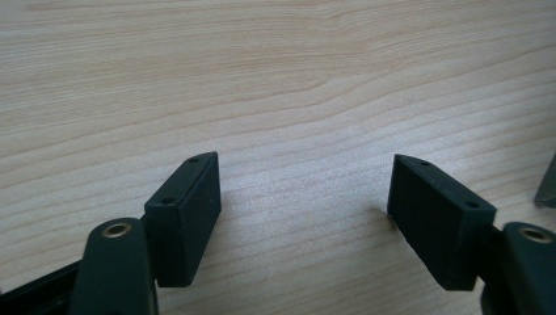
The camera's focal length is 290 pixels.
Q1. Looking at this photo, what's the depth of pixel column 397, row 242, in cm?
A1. 10

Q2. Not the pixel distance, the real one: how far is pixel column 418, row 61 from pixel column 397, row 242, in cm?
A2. 10

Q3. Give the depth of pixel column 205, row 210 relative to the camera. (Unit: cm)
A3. 8

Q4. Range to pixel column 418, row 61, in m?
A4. 0.15

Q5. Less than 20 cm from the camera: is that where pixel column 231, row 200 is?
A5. yep

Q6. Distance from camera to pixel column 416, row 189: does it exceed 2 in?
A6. yep

